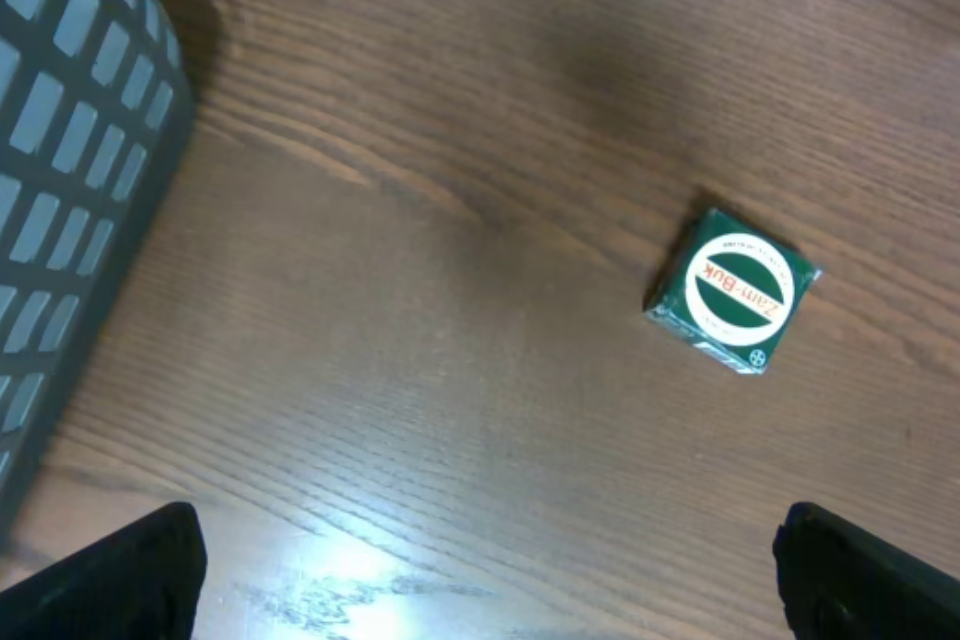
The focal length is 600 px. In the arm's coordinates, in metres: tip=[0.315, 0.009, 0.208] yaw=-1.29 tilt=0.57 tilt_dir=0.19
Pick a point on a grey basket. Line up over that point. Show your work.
Grey basket: at (45, 102)
Where the gripper would land: (456, 436)
Gap right in the image ≈ -0.140 m
Gap up in the image ≈ 0.116 m
Image right, in the arm's axes = (cos(yaw), sin(yaw)) = (cos(-1.29), sin(-1.29)) = (0.277, -0.961)
Image up, in the arm's axes = (-sin(yaw), cos(yaw)) = (0.961, 0.277)
Move = gap right × image right + gap up × image up = -0.140 × (0.277, -0.961) + 0.116 × (0.961, 0.277) = (0.073, 0.167) m
New position = tip + move = (0.315, 0.009) + (0.073, 0.167) = (0.388, 0.176) m
Length of the move = √(0.073² + 0.167²) = 0.182 m
Lined up before the move (within 0.02 m)? 0.182 ≥ 0.02, so no
